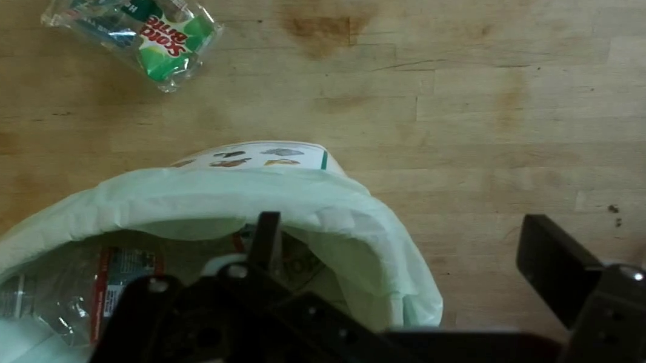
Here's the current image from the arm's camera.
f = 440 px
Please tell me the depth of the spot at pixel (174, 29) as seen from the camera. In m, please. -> about 0.376 m
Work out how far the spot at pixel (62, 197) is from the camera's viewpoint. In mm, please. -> about 454 mm
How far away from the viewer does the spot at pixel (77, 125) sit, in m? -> about 0.426 m
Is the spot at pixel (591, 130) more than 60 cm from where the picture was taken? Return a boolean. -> false
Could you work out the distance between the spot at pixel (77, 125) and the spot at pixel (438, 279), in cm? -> about 39.2 cm
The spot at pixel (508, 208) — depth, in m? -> about 0.433 m
